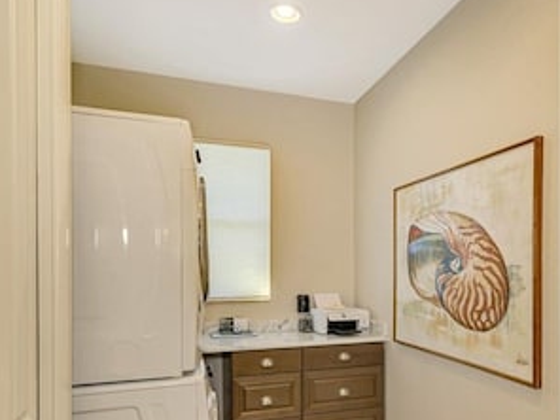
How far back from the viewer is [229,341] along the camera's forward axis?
115 inches

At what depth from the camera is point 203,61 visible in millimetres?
3105

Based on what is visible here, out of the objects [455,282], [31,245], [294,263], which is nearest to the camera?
[31,245]

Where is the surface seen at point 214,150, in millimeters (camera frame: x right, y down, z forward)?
(-420, -392, 3362)

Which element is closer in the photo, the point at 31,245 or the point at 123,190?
the point at 31,245

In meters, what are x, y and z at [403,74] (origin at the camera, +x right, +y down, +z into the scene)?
(0.80, -0.82, 2.85)

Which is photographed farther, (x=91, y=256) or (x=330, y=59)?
(x=330, y=59)

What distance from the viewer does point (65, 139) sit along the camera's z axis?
1.29m

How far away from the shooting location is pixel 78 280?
5.06ft

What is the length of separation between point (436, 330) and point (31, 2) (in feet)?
6.86

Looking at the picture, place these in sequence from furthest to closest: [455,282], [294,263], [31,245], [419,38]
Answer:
1. [294,263]
2. [419,38]
3. [455,282]
4. [31,245]

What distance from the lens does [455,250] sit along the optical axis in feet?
7.14

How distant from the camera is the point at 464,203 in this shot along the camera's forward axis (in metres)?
2.13

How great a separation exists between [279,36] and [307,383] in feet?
6.84

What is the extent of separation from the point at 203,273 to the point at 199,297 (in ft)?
1.42

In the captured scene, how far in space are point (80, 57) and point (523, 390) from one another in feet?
10.3

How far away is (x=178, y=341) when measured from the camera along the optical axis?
160 cm

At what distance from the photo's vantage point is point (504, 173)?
1854 mm

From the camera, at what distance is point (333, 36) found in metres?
2.69

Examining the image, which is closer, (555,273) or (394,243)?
(555,273)

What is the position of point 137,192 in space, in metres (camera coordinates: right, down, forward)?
(-0.46, -0.05, 1.61)

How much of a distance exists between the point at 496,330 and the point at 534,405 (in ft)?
1.13

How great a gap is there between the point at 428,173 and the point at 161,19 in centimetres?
165
